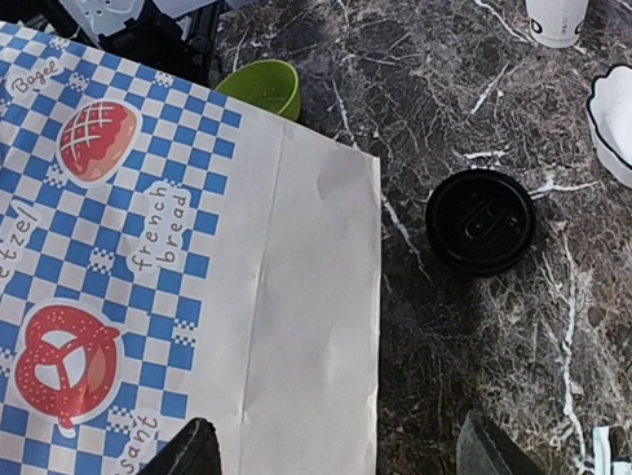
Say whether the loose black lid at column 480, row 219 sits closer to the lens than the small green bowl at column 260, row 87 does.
Yes
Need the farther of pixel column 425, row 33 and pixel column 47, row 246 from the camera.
Pixel column 425, row 33
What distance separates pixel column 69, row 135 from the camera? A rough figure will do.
192 millimeters
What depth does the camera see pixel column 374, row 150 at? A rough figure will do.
438 millimeters
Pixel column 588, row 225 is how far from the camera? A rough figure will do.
327 millimeters
